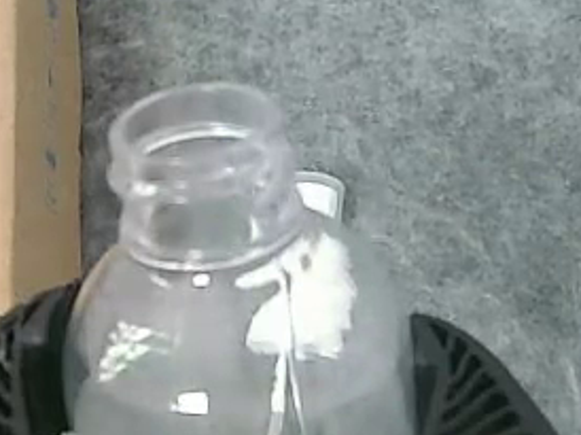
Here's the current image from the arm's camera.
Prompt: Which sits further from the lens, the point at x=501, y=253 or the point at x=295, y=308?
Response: Checking the point at x=295, y=308 against the point at x=501, y=253, the farther from the camera turns out to be the point at x=501, y=253.

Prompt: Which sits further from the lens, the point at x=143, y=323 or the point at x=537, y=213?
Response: Checking the point at x=537, y=213 against the point at x=143, y=323, the farther from the camera turns out to be the point at x=537, y=213.

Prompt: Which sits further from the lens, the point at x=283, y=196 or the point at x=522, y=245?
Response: Checking the point at x=522, y=245 against the point at x=283, y=196, the farther from the camera turns out to be the point at x=522, y=245.

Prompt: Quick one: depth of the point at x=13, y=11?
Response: The camera depth at the point at x=13, y=11 is 240mm.

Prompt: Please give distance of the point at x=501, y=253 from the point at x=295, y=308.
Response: The point at x=501, y=253 and the point at x=295, y=308 are 157mm apart.

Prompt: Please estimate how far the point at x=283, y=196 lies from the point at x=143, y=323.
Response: The point at x=143, y=323 lies at a distance from the point at x=283, y=196 of about 24mm.

